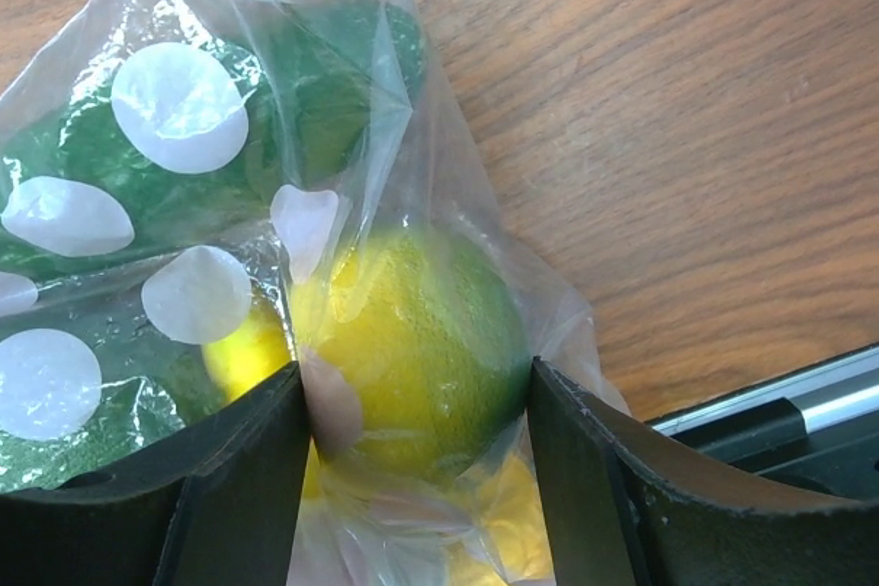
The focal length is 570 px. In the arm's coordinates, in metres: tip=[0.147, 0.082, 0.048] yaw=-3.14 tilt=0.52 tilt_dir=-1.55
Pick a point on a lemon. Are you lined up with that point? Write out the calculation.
Lemon: at (411, 311)
Spot straight below the gripper: (420, 374)
Gap right in the image ≈ -0.001 m
Gap up in the image ≈ 0.024 m
Image right, in the arm's axes = (cos(yaw), sin(yaw)) = (cos(-3.14), sin(-3.14)) = (-1.000, -0.002)
Image up, in the arm's axes = (-sin(yaw), cos(yaw)) = (0.002, -1.000)
Move = gap right · image right + gap up · image up = -0.001 · (-1.000, -0.002) + 0.024 · (0.002, -1.000) = (0.001, -0.024) m
Goal = tip + move = (0.147, 0.082) + (0.001, -0.024) = (0.148, 0.058) m
Length of the move = √(0.001² + (-0.024)²) = 0.024 m
Lined up (within 0.02 m)? 0.024 ≥ 0.02, so no
